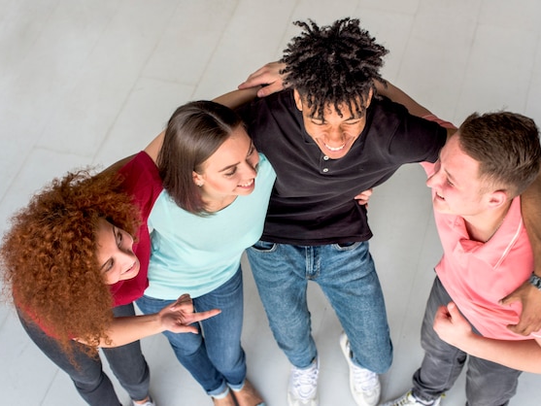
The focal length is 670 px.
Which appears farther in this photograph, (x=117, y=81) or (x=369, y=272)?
(x=117, y=81)

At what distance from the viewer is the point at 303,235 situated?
2108 millimetres

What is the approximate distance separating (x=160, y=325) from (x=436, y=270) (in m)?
0.81

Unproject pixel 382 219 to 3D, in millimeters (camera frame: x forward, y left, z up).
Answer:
(2809, -468, -71)

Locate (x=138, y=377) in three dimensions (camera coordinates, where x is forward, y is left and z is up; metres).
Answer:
(2.27, 0.44, -0.59)

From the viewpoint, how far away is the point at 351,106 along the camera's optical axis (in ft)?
5.43

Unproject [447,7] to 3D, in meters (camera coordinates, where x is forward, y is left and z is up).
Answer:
(3.36, -0.89, 0.98)

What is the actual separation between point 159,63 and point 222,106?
1.68 meters

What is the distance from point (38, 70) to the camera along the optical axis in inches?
136

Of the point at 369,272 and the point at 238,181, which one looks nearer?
the point at 238,181

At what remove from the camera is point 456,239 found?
5.97 ft

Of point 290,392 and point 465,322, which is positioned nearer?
point 465,322

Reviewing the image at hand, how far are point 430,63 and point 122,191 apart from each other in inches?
74.7

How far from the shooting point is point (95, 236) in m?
1.66

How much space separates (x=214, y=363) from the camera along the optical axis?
2.35 meters

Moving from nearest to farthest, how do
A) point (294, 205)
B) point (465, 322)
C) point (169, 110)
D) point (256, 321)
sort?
point (465, 322), point (294, 205), point (256, 321), point (169, 110)

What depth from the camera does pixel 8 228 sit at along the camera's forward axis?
2.92 meters

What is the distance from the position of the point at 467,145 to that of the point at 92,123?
2086 mm

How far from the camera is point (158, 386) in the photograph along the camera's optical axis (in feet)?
8.40

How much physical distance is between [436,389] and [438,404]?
0.47 feet

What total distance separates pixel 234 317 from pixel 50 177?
134cm

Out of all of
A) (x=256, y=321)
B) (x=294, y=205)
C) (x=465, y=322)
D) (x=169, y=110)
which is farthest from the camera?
(x=169, y=110)

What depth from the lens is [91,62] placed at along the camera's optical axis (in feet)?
11.3
